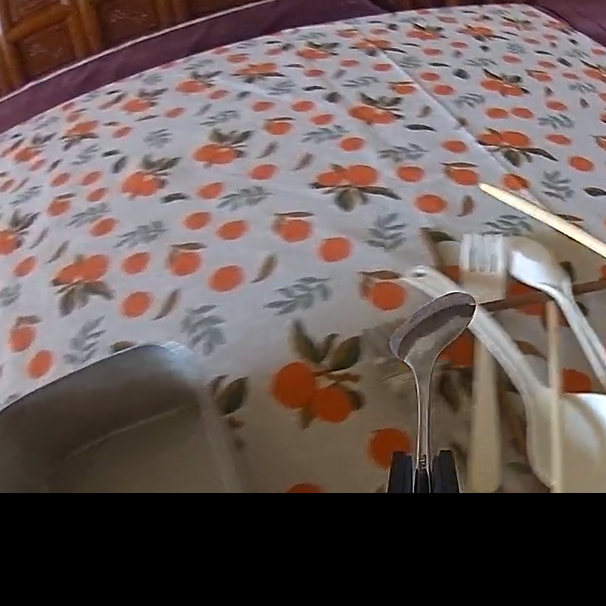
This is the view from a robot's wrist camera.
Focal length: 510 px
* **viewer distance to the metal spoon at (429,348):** 14.4 centimetres
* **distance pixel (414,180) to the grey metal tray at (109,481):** 27.9 centimetres
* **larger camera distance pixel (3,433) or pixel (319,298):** Pixel (319,298)
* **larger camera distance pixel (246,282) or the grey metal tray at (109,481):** Pixel (246,282)
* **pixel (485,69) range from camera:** 49.5 centimetres
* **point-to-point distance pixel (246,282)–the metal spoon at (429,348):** 18.2 centimetres
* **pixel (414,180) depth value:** 36.2 centimetres
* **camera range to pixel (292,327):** 28.0 centimetres
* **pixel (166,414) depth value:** 24.7 centimetres
